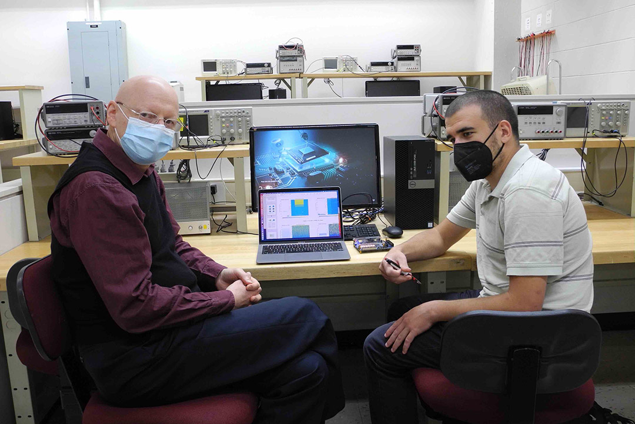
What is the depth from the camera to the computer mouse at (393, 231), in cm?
204.7
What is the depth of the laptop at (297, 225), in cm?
199.1
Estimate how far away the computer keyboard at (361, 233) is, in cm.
209.2
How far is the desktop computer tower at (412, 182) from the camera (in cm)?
213.9
